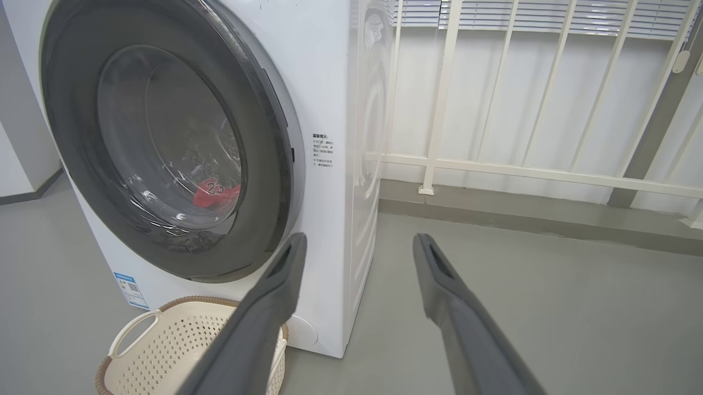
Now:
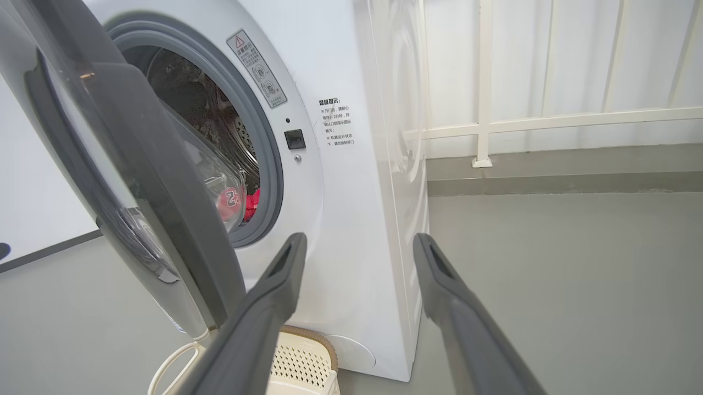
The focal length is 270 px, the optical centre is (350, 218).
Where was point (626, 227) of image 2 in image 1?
[524, 259]
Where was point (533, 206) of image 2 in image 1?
[460, 232]
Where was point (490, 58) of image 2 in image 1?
[444, 106]
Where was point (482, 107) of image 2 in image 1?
[433, 145]
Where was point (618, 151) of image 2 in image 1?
[531, 199]
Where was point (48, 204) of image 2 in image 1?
out of view
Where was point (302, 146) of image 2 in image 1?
[292, 160]
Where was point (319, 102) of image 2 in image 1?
[313, 135]
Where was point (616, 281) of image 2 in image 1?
[508, 298]
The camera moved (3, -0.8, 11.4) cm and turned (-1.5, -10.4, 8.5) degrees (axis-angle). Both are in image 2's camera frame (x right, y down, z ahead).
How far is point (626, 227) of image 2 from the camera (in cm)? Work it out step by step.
Match in image 1: (524, 259)
Lens distortion: too large to triangulate
Depth by eye ≈ 78.3 cm
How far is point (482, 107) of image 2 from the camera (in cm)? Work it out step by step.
Match in image 1: (433, 145)
Lens distortion: small
Without the rotation = (433, 145) rotated by (1.5, 10.4, -8.5) degrees = (478, 115)
Parallax in y = 115 - 107 = 8 px, too small to triangulate
Depth by eye ≈ 110.4 cm
